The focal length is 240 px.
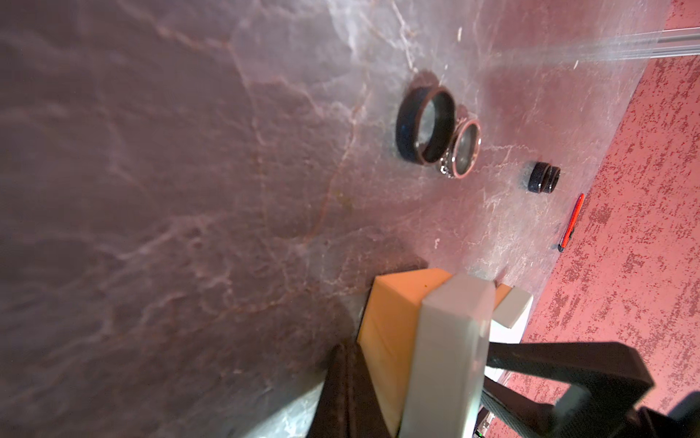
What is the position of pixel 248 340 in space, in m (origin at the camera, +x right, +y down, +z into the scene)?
(-0.026, 0.031, 0.066)

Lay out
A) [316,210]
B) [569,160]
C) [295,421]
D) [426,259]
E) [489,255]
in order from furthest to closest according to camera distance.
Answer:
1. [569,160]
2. [489,255]
3. [426,259]
4. [295,421]
5. [316,210]

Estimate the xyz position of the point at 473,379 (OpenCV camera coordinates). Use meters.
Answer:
(0.039, 0.047, 0.076)

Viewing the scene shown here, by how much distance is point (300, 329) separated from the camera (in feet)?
0.254

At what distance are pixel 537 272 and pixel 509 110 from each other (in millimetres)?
365

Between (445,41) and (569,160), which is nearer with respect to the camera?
(445,41)

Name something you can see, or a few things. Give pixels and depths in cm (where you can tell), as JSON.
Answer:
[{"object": "broad black ring", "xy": [422, 127]}, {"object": "red pen", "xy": [571, 222], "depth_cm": 43.5}, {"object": "pale ring", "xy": [466, 150]}]

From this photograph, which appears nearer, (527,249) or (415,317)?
(415,317)

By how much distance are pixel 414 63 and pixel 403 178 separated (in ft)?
0.109

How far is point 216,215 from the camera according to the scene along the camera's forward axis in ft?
0.166

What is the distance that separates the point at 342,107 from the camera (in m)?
0.062

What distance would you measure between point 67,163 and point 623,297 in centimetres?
81.2

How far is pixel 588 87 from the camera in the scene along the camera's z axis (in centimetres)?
22.8

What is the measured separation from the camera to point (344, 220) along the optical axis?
0.247 feet

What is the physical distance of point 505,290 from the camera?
227 millimetres

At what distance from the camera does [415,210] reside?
100mm

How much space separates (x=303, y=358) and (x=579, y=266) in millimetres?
742

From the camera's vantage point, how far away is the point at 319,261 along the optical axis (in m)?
0.074
